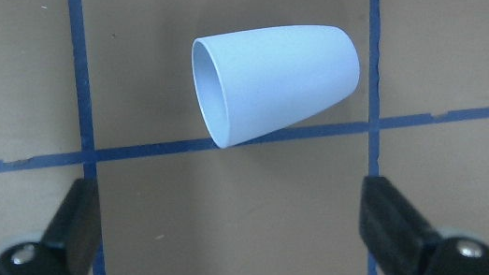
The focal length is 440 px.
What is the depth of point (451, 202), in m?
0.401
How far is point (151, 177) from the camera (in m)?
0.353
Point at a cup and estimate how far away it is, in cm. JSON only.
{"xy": [261, 79], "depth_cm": 28.0}
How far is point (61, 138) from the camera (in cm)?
33.7
